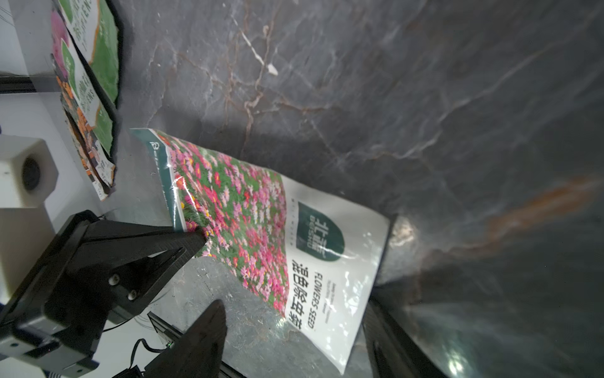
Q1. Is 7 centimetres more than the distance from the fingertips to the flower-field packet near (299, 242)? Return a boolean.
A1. true

